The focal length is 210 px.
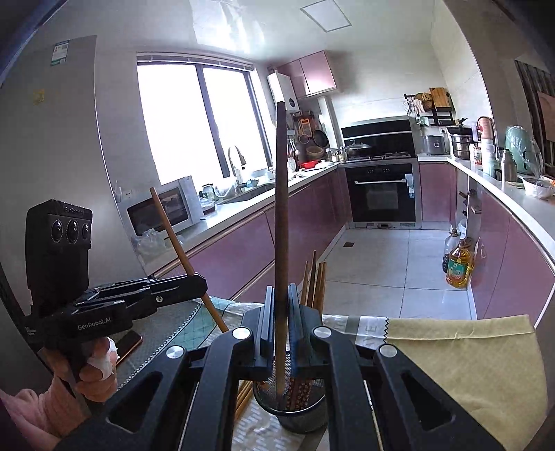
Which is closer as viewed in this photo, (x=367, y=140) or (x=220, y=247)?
(x=220, y=247)

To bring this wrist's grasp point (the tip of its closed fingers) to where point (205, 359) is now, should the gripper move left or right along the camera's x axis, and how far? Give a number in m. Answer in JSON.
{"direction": "left", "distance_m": 0.028}

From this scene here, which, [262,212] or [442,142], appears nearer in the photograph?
[262,212]

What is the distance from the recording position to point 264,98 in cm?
208.0

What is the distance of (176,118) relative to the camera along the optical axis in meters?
1.38

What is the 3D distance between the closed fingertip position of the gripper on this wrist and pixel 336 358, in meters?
0.07

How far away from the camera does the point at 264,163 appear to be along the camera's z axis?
239.2cm

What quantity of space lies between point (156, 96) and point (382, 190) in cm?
235.2

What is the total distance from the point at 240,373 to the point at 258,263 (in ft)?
3.78

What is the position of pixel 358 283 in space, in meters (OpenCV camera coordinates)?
(0.631, 0.340, 1.573)

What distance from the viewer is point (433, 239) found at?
1759 millimetres

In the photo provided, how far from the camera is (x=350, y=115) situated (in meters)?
2.33

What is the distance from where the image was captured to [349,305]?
1.39m

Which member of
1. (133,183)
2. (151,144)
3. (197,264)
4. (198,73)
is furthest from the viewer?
(198,73)

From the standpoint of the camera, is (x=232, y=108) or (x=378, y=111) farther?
(x=378, y=111)

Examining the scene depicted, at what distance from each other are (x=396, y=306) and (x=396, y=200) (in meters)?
1.29

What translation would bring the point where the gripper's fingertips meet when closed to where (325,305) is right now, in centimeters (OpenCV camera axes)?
(33.9, 43.5, 133.2)

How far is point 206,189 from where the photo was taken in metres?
1.57

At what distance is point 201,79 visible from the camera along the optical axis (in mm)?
1498

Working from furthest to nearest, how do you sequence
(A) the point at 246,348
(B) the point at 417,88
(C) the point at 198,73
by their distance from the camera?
(B) the point at 417,88
(C) the point at 198,73
(A) the point at 246,348

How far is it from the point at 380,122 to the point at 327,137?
760 millimetres

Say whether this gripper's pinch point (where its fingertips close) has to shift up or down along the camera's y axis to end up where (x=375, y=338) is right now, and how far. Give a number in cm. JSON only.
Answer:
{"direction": "down", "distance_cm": 12.6}

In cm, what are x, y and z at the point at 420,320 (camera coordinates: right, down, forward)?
(25.0, 14.1, 29.4)

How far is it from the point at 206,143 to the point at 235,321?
5.570 ft

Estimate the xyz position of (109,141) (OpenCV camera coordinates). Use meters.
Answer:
(-1.037, -0.608, 0.893)

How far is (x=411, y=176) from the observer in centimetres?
180.8

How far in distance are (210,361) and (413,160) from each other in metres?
2.33
